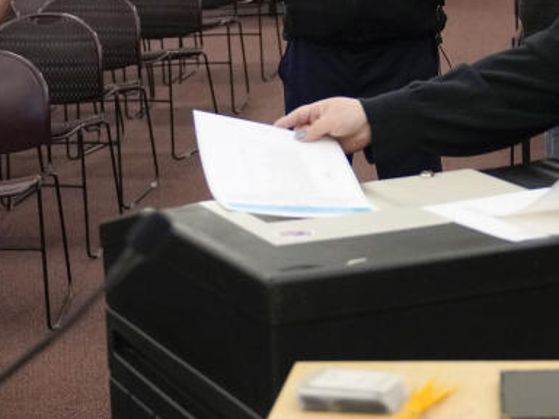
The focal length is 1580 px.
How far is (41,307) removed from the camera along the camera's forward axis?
5.28 metres

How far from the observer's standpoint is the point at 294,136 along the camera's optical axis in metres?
2.16

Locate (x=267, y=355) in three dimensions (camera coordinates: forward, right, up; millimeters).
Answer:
(1549, -12, -142)

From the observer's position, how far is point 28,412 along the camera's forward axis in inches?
168

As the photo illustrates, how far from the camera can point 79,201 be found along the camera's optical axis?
22.6ft

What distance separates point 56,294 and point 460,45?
5.95 m

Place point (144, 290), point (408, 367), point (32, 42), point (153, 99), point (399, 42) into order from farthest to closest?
1. point (153, 99)
2. point (32, 42)
3. point (399, 42)
4. point (144, 290)
5. point (408, 367)

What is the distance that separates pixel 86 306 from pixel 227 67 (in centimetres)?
909

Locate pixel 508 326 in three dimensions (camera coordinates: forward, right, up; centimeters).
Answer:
(165, 24, -12)

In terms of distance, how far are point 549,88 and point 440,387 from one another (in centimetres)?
84

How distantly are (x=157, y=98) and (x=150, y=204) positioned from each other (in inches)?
111

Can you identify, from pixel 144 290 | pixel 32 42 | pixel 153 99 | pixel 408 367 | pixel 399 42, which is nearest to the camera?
pixel 408 367

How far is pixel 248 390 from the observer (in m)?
1.60

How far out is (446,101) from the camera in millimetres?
2243

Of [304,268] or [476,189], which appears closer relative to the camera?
[304,268]

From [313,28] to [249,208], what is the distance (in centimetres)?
214

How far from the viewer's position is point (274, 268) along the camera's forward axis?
1.56 meters

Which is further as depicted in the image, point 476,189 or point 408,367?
point 476,189

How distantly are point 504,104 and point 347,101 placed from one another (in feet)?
0.76

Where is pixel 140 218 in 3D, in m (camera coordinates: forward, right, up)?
(1.44, -0.13, -0.01)

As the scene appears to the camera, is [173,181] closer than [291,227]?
No

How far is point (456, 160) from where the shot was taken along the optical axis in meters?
7.08

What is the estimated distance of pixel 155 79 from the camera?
32.4ft
